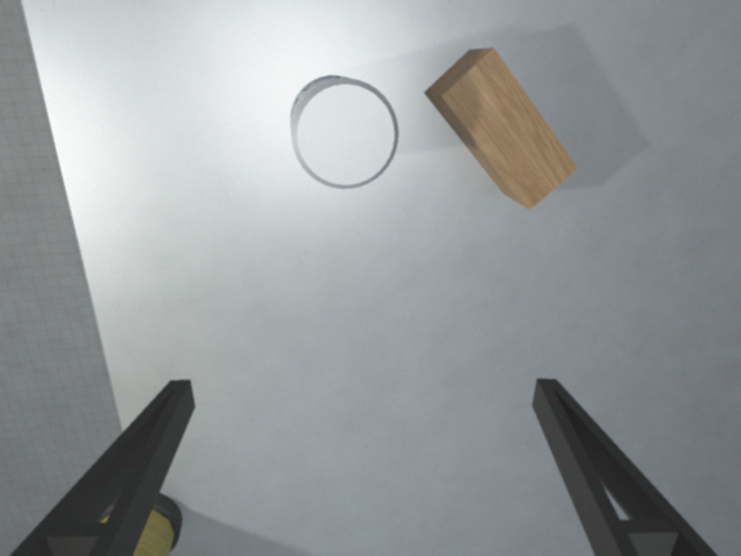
Q1. In gripper-forward terms, how far away is the block from the tips (inches)? No need to be exact.
A1. 14 in

Q2. please estimate depth for the can
Give it in inches. No need to be exact.
A2. 14 in

Q3. Break down the path from the hand to point column 65, row 75 into its three gripper-frame parts. Give it in inches. No need to be exact.
A3. Left: 9 in, then up: 0 in, then forward: 15 in

Q4. Is the can on the left or right of the gripper as seen in the photo?
A4. Left

